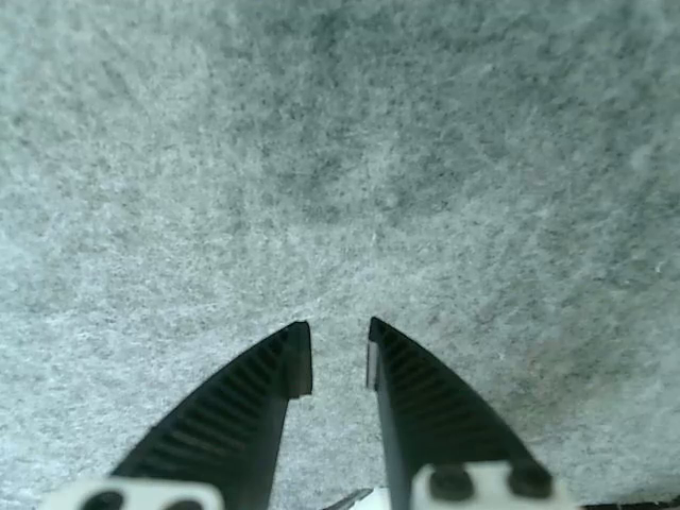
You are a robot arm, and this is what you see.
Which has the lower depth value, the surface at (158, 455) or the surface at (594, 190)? The surface at (158, 455)
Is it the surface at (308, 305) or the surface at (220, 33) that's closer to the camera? The surface at (220, 33)
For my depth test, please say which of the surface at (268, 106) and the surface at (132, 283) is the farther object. The surface at (132, 283)
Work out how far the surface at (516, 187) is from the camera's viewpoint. ~14.0 cm
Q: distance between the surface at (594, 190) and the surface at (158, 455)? ~13.5 cm
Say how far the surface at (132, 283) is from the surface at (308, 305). ~5.5 cm
